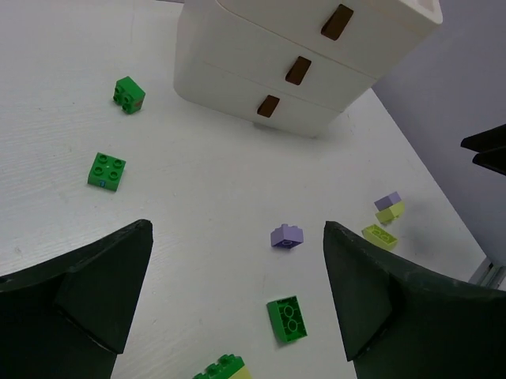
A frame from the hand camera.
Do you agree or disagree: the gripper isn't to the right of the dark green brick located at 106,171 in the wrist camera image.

disagree

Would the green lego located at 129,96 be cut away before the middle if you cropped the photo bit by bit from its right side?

no

